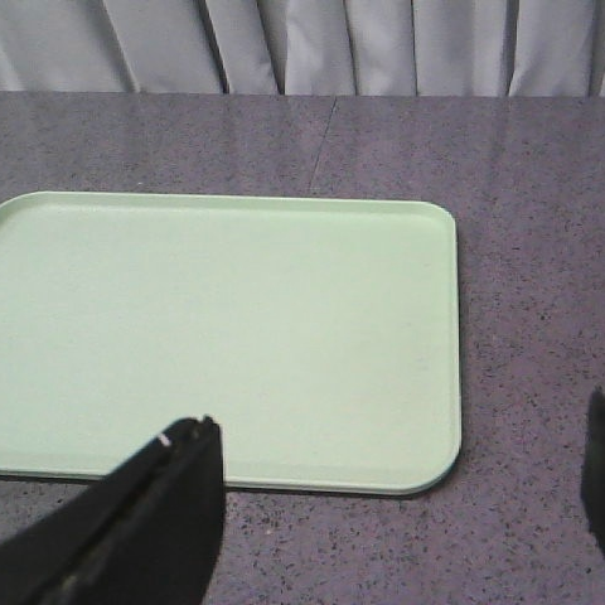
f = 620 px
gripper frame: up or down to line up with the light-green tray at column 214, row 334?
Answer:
It's down.
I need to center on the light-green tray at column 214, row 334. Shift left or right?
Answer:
From what I can see, left.
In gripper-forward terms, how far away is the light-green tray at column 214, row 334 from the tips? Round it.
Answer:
27 centimetres along the approach axis.
